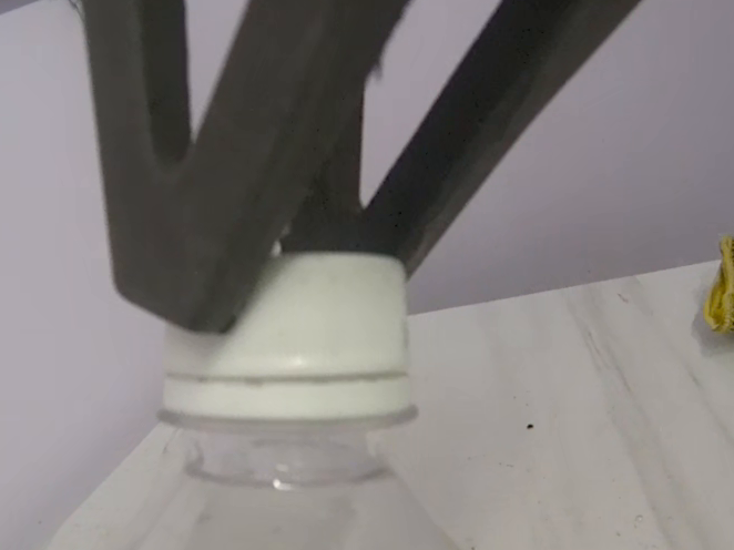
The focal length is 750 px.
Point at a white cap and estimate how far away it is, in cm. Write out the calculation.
Location: (292, 350)
Opposite edges: (167, 345), (407, 334)
Apparent size = sqrt((407 - 167)**2 + (345 - 334)**2) = 240 px
Real size ~ 2.6 cm
Depth = focal length * real size / apparent size = 750 * 2.6 / 240 = 8.1 cm
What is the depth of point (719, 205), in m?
0.542
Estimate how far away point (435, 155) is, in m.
0.096
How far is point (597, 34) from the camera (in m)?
0.089
